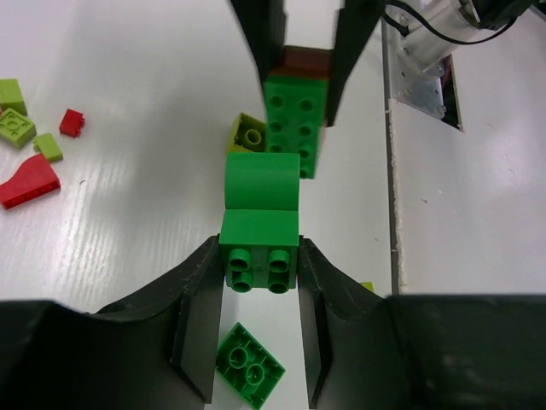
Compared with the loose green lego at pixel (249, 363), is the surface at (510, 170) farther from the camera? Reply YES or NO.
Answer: YES
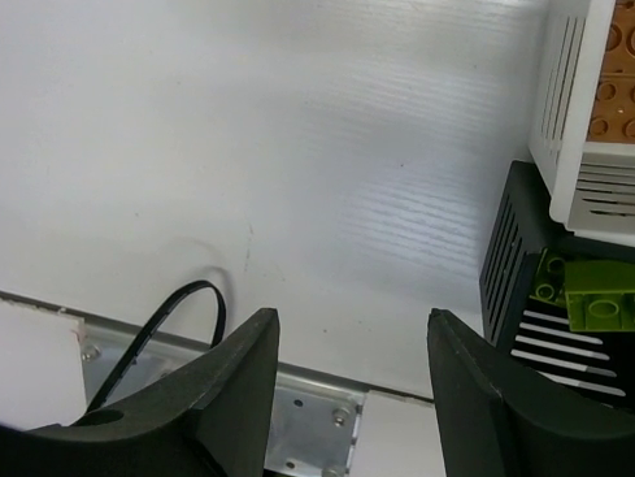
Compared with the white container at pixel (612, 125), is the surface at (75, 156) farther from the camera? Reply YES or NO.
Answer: YES
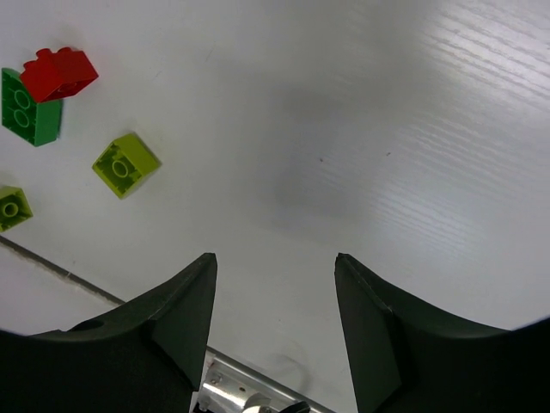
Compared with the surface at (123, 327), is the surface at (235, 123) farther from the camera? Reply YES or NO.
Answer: YES
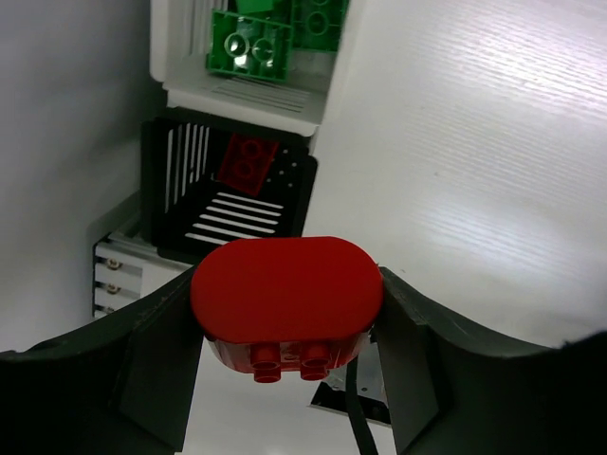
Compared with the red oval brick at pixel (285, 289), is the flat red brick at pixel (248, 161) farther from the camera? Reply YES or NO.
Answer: YES
